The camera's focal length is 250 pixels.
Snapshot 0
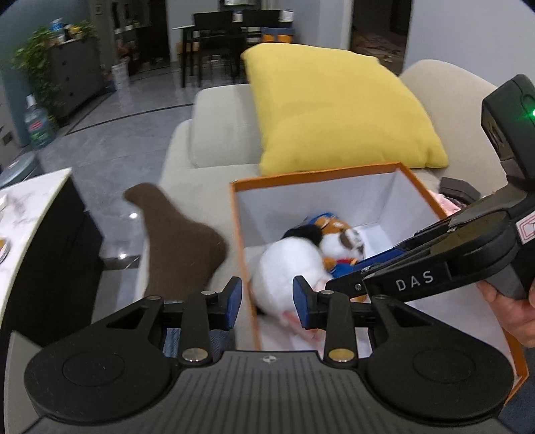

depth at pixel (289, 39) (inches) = 68.1
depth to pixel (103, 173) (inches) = 46.5
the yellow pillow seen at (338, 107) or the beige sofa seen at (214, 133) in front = yellow pillow
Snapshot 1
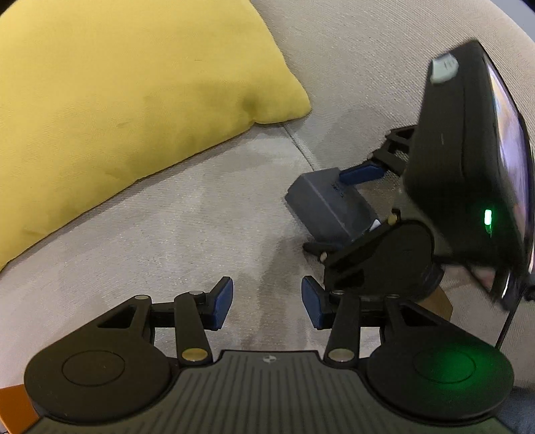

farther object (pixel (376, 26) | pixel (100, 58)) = pixel (376, 26)
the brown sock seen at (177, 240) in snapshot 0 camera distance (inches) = 12.4
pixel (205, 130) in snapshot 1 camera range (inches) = 8.1
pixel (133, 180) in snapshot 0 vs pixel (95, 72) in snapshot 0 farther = pixel (95, 72) in snapshot 0
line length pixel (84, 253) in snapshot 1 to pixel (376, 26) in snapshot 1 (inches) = 13.5
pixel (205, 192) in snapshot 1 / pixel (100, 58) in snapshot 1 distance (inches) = 6.1
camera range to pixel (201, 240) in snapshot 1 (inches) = 8.1
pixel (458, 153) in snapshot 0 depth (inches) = 17.2
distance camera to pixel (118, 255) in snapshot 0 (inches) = 31.6
